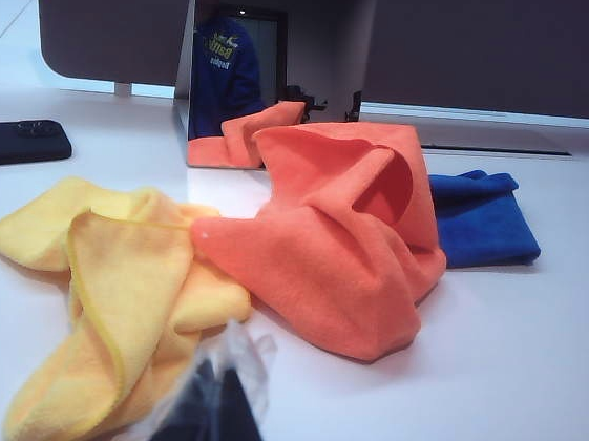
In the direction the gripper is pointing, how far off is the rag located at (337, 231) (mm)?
About 205 mm
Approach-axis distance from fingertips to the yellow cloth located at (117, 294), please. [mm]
About 149 mm
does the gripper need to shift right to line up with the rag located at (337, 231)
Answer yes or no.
Yes
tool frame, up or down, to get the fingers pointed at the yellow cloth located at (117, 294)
Down
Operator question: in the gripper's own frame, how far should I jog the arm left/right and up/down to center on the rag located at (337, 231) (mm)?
Right by 58 mm, down by 101 mm
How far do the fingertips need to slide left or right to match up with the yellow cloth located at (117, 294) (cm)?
Left by 7.7 cm
